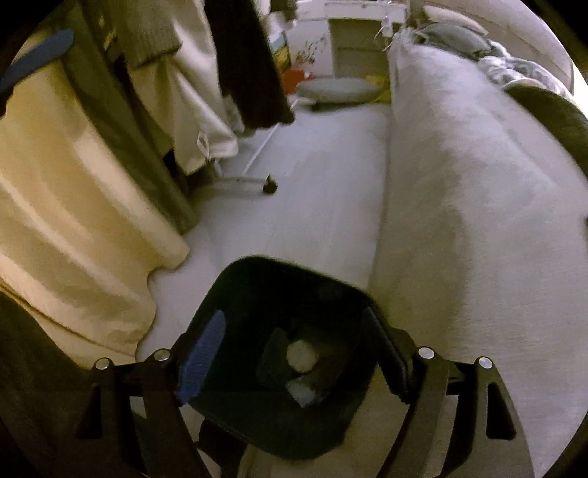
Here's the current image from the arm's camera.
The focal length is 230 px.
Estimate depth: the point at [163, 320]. The camera is 22.4 in from the point at [163, 320].
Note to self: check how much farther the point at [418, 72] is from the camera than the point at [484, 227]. 10.9 in behind.
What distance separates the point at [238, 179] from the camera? I'd estimate 29.2 in.
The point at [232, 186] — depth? 31.7 in, roughly.
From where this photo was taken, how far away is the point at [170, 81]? Somewhere near 11.2 in.
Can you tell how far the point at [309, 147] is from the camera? Close to 34.2 in.
